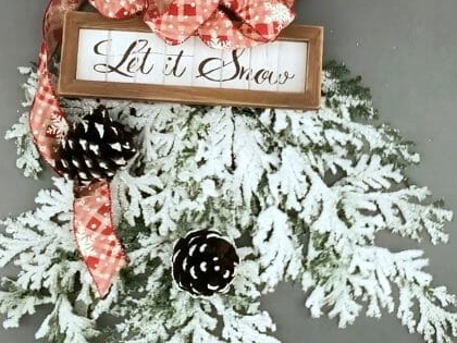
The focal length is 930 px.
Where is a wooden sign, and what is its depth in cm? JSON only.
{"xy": [187, 66], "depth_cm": 96.2}
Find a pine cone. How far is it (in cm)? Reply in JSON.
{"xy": [95, 149], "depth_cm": 93.7}
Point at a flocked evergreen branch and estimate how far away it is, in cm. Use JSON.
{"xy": [249, 200], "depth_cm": 100.7}
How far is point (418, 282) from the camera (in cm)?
104.1
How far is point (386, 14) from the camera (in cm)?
105.9
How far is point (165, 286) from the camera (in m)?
1.003
